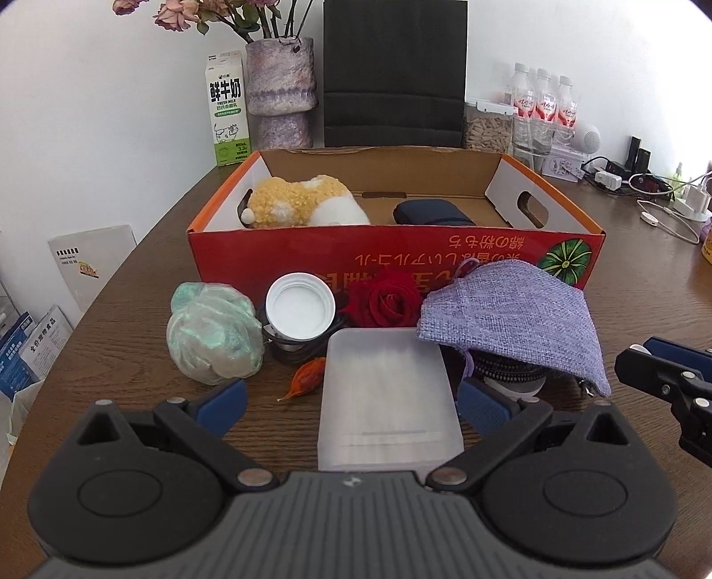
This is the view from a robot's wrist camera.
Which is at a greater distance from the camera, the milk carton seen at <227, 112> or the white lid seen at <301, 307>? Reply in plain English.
The milk carton is further away.
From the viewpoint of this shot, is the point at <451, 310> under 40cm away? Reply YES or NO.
YES.
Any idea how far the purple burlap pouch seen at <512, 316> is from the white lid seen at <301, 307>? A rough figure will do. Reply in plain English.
Estimated: 12cm.
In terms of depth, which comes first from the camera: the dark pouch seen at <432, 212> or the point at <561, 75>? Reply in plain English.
The dark pouch seen at <432, 212> is closer to the camera.
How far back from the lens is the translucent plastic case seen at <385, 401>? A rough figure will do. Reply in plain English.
Somewhere near 15cm.
